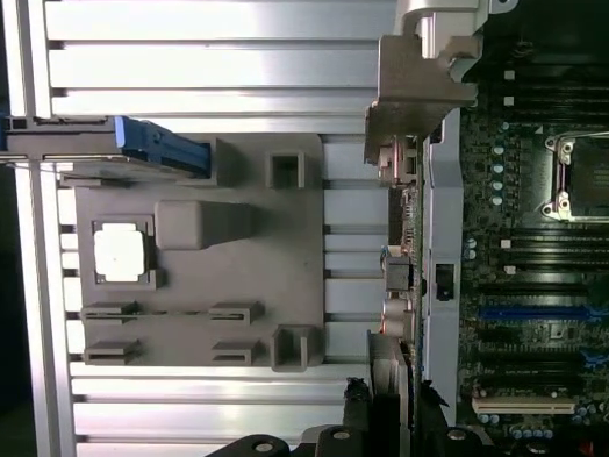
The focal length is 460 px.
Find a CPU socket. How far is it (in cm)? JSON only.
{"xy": [604, 170], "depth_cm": 37.9}
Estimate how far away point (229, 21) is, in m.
0.389
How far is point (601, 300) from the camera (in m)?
0.392
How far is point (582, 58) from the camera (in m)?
0.364
